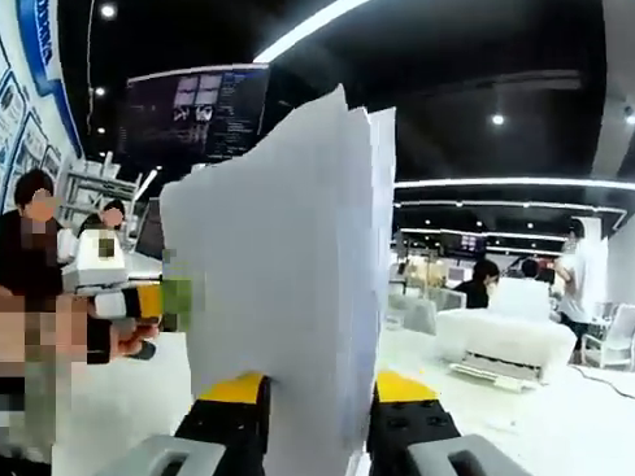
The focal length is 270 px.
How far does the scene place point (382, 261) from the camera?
95mm

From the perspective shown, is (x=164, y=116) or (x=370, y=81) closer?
(x=164, y=116)

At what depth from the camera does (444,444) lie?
51 mm

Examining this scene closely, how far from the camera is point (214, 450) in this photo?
50 millimetres

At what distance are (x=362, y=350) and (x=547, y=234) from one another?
6.72 meters

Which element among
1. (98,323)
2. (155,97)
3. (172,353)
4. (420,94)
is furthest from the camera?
(420,94)

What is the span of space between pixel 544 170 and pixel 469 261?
1.97m

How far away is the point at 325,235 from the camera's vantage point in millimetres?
102

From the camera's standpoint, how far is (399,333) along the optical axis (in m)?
1.00

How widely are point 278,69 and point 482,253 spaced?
10.041 ft

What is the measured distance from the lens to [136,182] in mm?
3911

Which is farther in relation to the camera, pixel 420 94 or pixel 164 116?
pixel 420 94

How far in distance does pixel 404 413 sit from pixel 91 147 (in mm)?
6203

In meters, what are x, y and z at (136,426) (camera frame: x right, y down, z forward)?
(-0.226, 0.231, 0.223)

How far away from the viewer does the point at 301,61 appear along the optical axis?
2.32m

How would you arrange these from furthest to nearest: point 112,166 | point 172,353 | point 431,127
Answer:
point 112,166 > point 431,127 > point 172,353

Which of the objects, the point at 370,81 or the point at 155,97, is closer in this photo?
the point at 155,97

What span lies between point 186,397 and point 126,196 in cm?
489.0

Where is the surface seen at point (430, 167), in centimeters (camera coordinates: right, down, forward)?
(176.2, -111.5, 393.9)

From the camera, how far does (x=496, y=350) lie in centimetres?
58.6

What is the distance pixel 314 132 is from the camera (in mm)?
108

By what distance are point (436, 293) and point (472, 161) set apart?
7.276ft

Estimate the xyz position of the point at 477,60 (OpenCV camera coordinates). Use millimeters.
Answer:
(1406, -1603, 1736)
